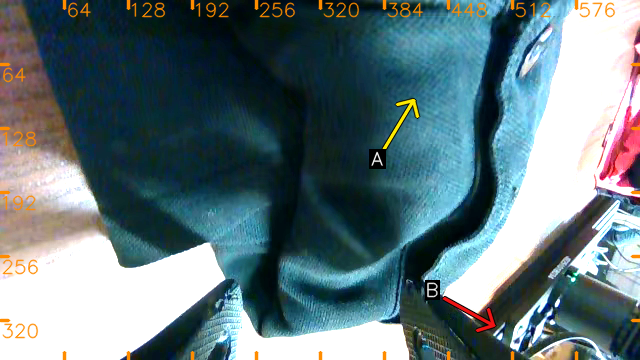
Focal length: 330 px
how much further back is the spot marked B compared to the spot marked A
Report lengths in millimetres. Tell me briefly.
252 millimeters behind.

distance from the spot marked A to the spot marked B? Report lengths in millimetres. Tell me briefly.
About 332 millimeters.

